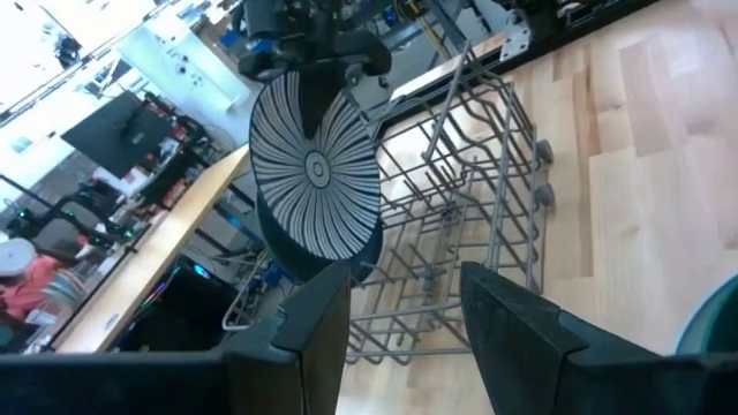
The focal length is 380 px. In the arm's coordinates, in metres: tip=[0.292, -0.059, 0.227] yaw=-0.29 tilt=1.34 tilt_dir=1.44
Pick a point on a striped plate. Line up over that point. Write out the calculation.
Striped plate: at (316, 173)
Where the gripper would land: below the picture
Error right in the picture ≈ -0.134 m
Error up in the picture ≈ 0.287 m
Picture right, in the arm's axes = (cos(yaw), sin(yaw)) = (cos(-0.29), sin(-0.29)) = (0.958, -0.286)
Picture up, in the arm's axes = (-sin(yaw), cos(yaw)) = (0.286, 0.958)
Move = error right × picture right + error up × picture up = -0.134 × (0.958, -0.286) + 0.287 × (0.286, 0.958) = (-0.046, 0.313) m
Goal = tip + move = (0.292, -0.059) + (-0.046, 0.313) = (0.246, 0.254) m
Length of the move = √((-0.046)² + 0.313²) = 0.316 m
Already lined up (within 0.02 m)? 0.316 ≥ 0.02, so no
